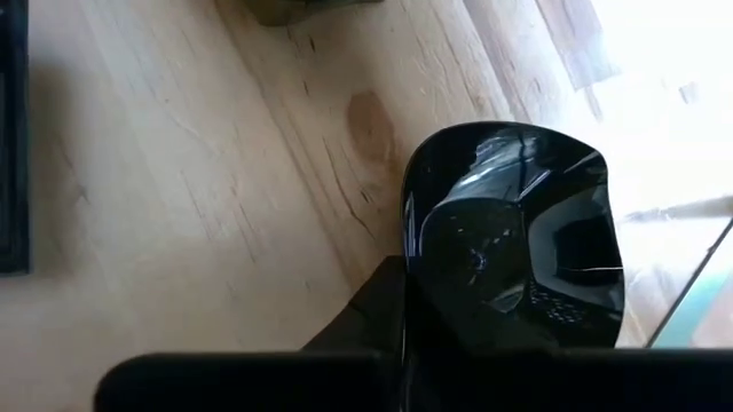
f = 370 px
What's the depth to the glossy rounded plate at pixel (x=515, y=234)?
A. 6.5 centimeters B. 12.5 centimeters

B. 12.5 centimeters

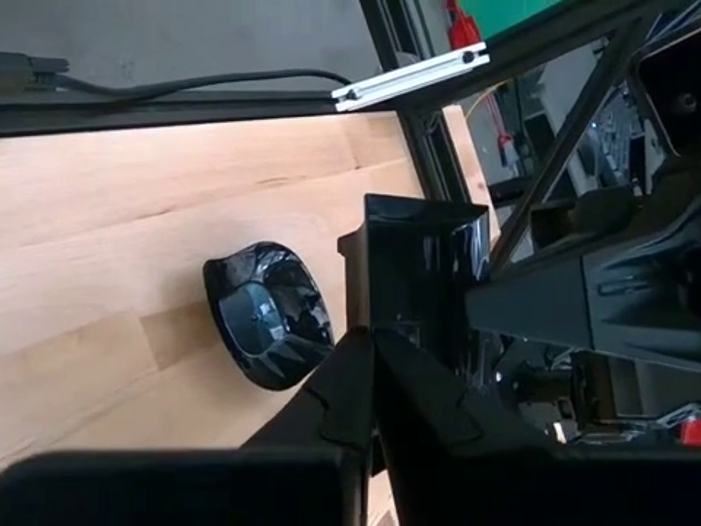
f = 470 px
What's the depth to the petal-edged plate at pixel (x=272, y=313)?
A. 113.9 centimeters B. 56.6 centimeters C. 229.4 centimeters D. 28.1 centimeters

D. 28.1 centimeters

